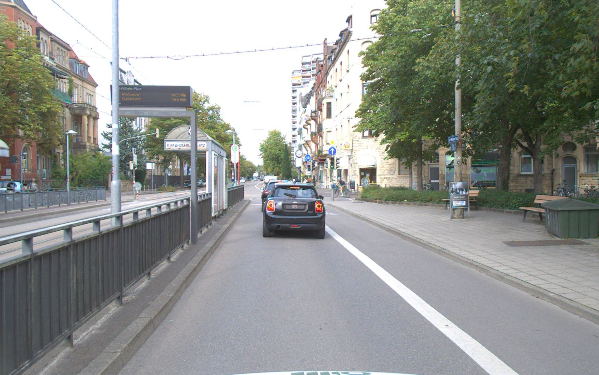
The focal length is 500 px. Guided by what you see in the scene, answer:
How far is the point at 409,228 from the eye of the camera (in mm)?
15361

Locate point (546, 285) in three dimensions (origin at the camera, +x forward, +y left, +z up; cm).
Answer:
(731, -351, -139)

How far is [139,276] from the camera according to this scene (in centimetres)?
625

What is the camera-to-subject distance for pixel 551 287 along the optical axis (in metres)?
7.19

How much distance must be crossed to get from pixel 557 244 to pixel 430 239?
2.91 m

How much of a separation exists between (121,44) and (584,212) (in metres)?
10.7

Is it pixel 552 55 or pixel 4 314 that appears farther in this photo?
pixel 552 55

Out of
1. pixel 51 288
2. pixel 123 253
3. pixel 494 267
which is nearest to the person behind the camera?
pixel 51 288

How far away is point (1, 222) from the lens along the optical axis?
17501 millimetres

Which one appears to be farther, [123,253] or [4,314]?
[123,253]

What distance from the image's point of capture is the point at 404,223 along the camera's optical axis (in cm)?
1687

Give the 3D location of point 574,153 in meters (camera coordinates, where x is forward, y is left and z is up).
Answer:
(37.34, -20.04, 2.16)

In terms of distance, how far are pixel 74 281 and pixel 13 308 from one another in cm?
98

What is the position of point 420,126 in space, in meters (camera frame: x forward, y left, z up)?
(28.02, -6.44, 3.05)

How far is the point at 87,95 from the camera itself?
219ft

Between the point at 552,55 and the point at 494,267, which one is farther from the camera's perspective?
the point at 552,55

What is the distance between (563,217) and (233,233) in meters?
8.39

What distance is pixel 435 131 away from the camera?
31.6 metres

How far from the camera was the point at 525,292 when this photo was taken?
24.2 ft

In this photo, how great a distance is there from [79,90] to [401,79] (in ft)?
169

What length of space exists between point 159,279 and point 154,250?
18.5 inches

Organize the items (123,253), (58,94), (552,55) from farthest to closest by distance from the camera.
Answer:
(58,94) → (552,55) → (123,253)

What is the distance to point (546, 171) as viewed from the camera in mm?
38936
